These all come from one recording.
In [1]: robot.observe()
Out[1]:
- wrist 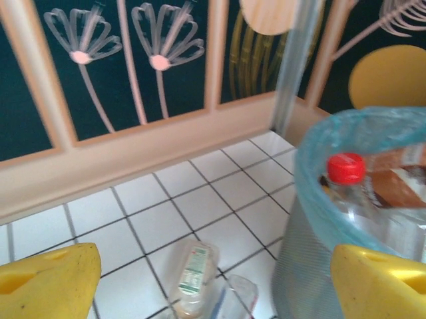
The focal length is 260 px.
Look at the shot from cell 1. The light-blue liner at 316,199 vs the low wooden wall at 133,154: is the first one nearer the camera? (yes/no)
yes
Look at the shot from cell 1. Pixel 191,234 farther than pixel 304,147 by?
Pixel 191,234 is farther by 0.234 m.
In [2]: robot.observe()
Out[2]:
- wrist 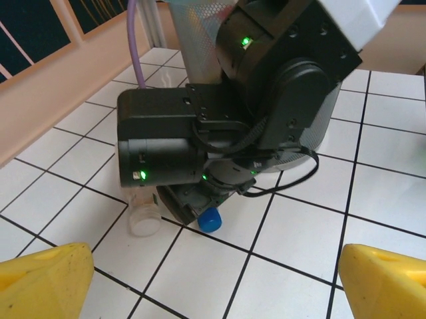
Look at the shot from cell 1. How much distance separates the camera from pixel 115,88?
About 0.516 m.
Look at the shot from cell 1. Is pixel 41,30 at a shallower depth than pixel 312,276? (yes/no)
no
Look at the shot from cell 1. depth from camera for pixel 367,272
Around 0.073 m.
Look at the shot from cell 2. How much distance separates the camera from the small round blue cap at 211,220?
It's roughly 0.331 m from the lens.
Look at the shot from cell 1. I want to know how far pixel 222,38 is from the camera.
About 0.584 m.
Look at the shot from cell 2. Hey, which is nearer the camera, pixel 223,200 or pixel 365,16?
Pretty sure it's pixel 365,16.
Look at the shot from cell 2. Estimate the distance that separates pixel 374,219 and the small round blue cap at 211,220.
Roughly 0.214 m in a straight line.
